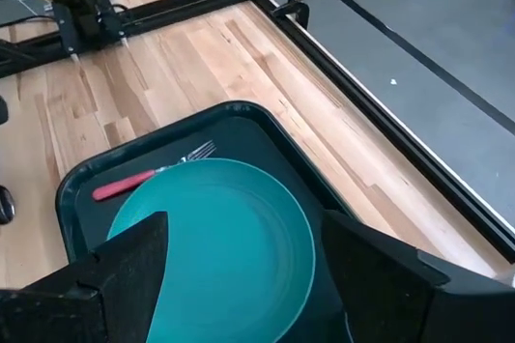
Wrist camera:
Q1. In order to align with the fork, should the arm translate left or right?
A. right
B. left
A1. B

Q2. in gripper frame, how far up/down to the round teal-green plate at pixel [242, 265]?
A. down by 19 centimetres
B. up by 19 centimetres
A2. A

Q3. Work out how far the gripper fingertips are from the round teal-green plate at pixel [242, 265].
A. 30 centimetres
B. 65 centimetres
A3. A

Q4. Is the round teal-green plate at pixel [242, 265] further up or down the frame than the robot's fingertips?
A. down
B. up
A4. A

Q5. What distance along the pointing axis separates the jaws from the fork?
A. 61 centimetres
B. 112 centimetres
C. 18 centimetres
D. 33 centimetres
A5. D

